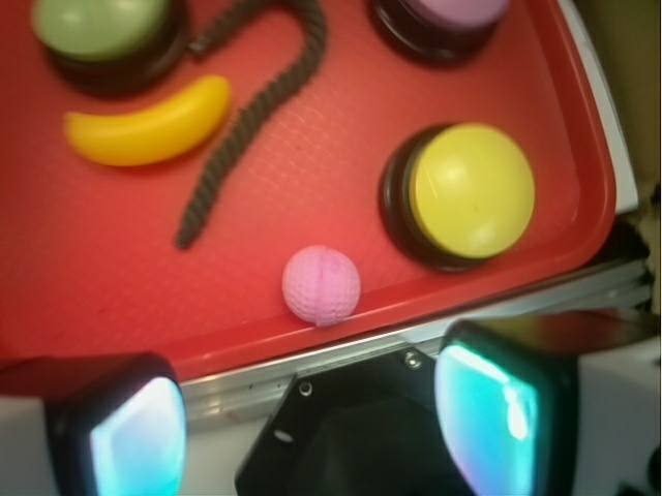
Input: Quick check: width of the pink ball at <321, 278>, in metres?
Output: 0.040 m
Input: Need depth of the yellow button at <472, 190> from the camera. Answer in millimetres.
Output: 169 mm
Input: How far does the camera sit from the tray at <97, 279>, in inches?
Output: 7.2 in
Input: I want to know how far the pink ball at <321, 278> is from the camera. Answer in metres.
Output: 0.167 m
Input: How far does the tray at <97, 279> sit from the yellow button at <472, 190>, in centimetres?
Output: 20.5 cm
